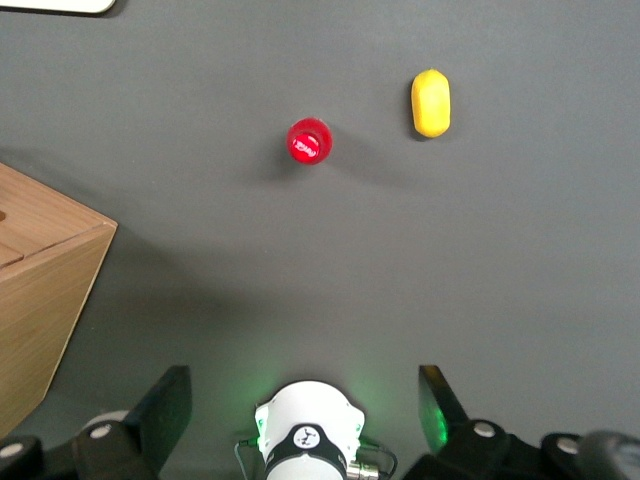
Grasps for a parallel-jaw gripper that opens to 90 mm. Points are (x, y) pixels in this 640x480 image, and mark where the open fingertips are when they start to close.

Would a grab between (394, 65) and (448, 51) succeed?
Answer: No

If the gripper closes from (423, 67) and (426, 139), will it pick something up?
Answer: Yes

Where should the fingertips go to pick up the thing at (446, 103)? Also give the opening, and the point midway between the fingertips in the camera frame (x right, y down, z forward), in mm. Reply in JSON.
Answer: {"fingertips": [[401, 125], [455, 84]], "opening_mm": 83, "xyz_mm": [135, -177, 503]}

